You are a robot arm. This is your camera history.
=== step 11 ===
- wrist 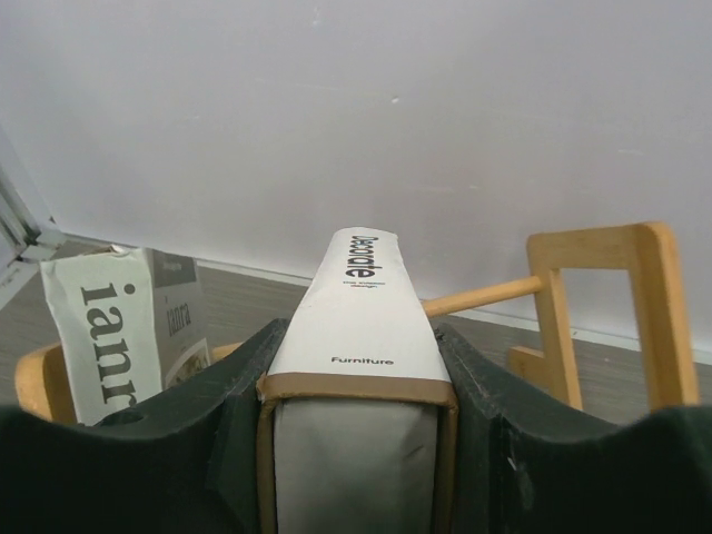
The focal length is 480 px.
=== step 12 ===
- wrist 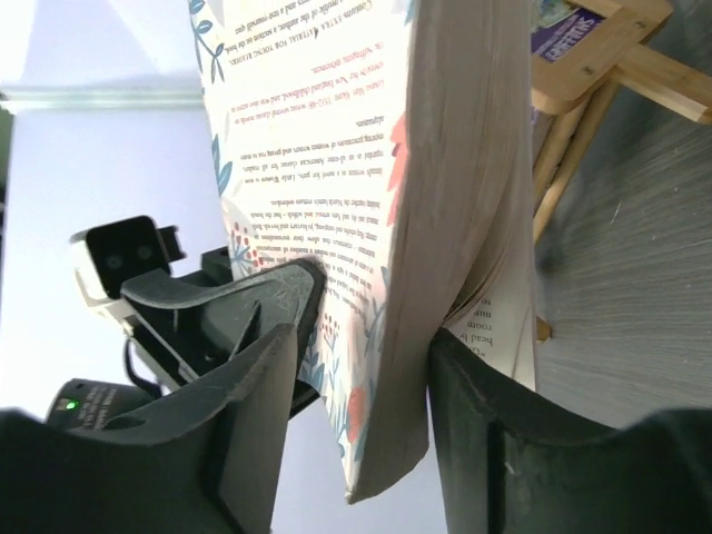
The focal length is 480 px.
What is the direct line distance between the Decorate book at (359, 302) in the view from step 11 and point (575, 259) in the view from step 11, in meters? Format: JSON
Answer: {"value_m": 0.27}
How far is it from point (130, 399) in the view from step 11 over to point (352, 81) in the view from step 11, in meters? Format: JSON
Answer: {"value_m": 0.31}
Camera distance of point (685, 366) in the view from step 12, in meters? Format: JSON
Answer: {"value_m": 0.33}
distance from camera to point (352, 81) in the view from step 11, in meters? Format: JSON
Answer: {"value_m": 0.41}
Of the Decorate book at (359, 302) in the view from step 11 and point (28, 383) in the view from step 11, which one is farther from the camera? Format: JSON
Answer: {"value": "point (28, 383) in the view from step 11"}
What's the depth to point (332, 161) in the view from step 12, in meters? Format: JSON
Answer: {"value_m": 0.15}
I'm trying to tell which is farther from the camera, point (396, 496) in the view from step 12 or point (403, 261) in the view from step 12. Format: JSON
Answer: {"value": "point (396, 496) in the view from step 12"}
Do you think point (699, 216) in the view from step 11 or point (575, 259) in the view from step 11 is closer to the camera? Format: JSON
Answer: {"value": "point (575, 259) in the view from step 11"}
